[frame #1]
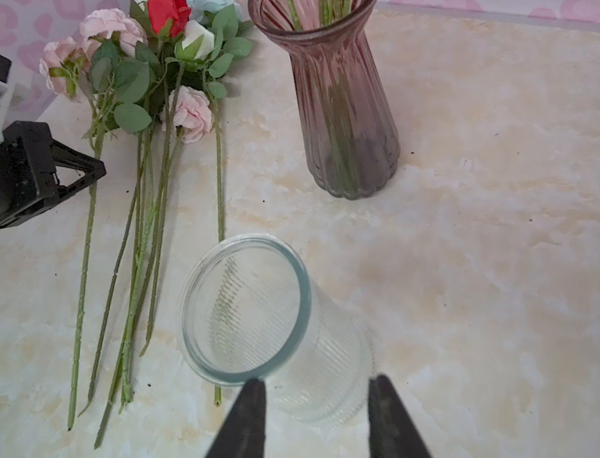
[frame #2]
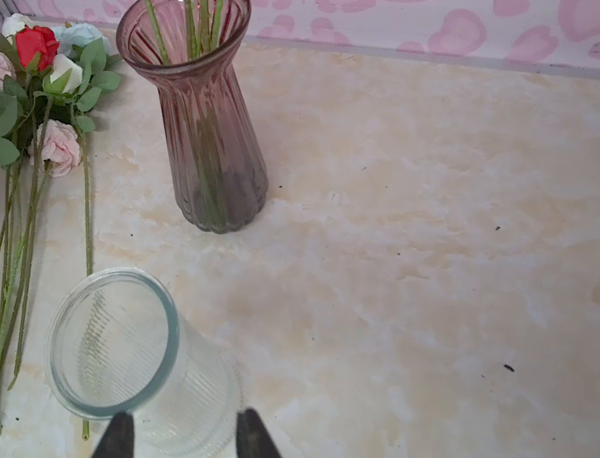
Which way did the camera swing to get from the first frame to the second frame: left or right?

right

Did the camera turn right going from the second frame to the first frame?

no

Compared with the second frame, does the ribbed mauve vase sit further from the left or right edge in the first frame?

left

